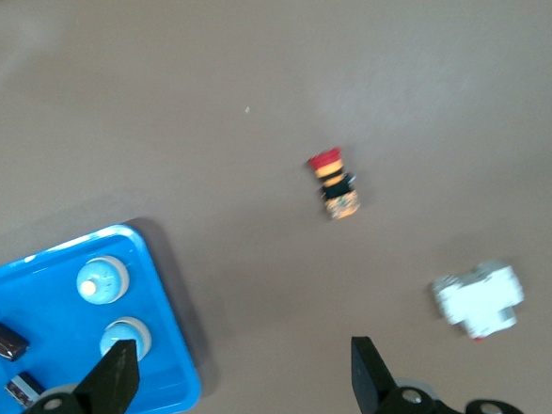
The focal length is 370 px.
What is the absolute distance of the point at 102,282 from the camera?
1.490 ft

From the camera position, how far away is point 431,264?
0.442 meters

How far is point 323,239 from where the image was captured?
0.454 m

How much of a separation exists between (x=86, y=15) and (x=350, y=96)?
34.7 centimetres

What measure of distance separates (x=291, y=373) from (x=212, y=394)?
0.118 metres

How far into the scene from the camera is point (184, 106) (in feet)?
1.492

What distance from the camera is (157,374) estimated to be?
50.3cm

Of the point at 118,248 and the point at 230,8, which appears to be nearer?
the point at 230,8

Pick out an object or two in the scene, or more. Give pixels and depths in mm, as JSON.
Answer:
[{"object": "white block", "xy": [479, 299], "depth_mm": 407}]

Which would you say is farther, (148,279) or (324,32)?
(148,279)

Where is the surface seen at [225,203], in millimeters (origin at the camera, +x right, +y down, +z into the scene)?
(-65, -4, 464)

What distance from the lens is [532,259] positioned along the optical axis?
0.428 meters

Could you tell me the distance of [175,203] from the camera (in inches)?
18.55

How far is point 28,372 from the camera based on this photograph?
20.61 inches

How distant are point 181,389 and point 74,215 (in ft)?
0.914

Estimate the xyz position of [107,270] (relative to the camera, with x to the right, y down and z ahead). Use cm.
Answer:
(-21.7, 8.2, 46.1)

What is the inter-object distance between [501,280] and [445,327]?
3.62 inches
